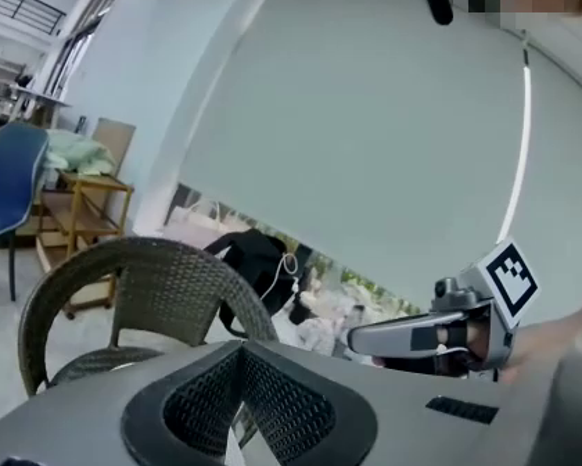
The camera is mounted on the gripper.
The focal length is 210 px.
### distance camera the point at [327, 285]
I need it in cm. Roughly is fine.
131 centimeters.

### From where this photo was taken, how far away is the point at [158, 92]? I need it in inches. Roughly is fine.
Somewhere near 38 inches.

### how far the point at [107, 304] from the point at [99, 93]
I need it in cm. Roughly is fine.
Somewhere around 179 centimeters.

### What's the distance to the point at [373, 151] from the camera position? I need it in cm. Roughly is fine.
Approximately 93 centimeters.

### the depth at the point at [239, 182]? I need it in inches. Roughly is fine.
It's about 42 inches away.

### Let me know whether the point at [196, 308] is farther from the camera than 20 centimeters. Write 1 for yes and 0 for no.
1

